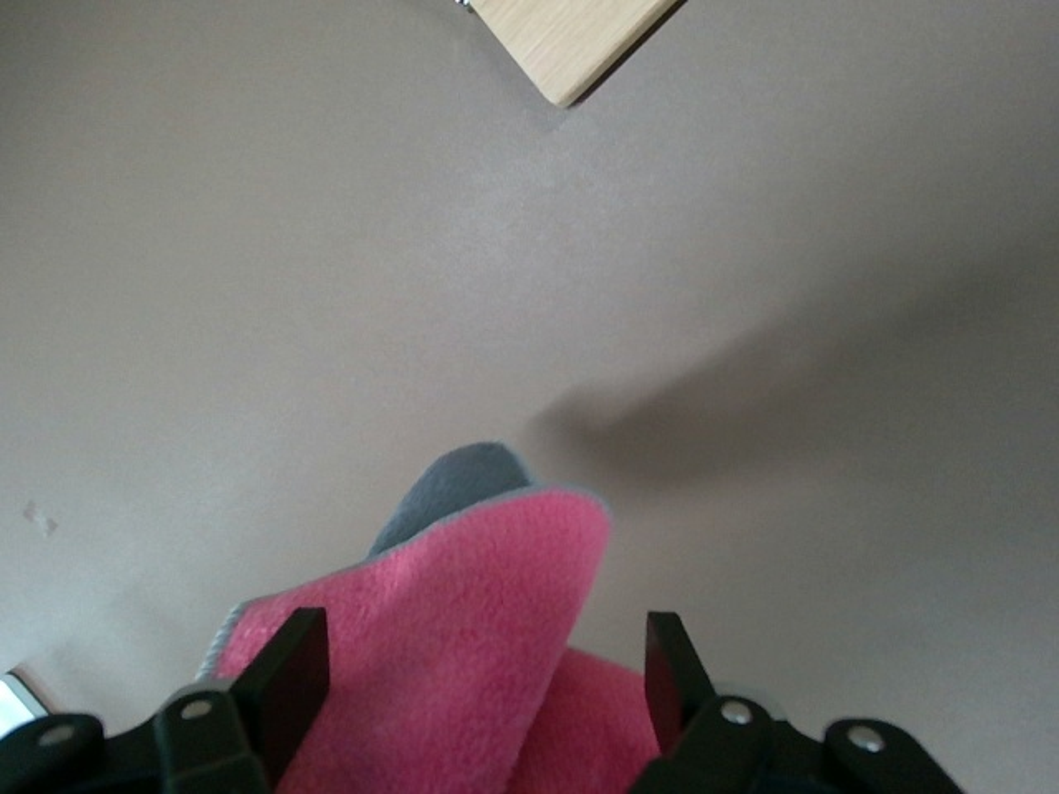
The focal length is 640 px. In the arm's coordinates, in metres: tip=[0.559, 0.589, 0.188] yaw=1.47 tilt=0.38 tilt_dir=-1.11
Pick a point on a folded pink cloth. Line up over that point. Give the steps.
Folded pink cloth: at (449, 645)
Going straight down, the gripper lands at: (491, 632)
Gap right in the picture ~ -0.002 m
Gap up in the picture ~ 0.010 m (measured in the arm's xy plane; from this camera angle, the point appears below the landing spot)
Picture right, in the arm's axes = (cos(yaw), sin(yaw)) = (cos(1.47), sin(1.47)) = (0.101, 0.995)
Picture up, in the arm's axes = (-sin(yaw), cos(yaw)) = (-0.995, 0.101)
Move = gap right * picture right + gap up * picture up = -0.002 * (0.101, 0.995) + 0.010 * (-0.995, 0.101) = (-0.010, -0.001) m
Target = tip + move = (0.559, 0.589) + (-0.010, -0.001) = (0.549, 0.588) m
Length of the move = sqrt((-0.010)**2 + (-0.001)**2) = 0.010 m
Lined up to begin with (within 0.02 m)? 0.010 < 0.02, so yes
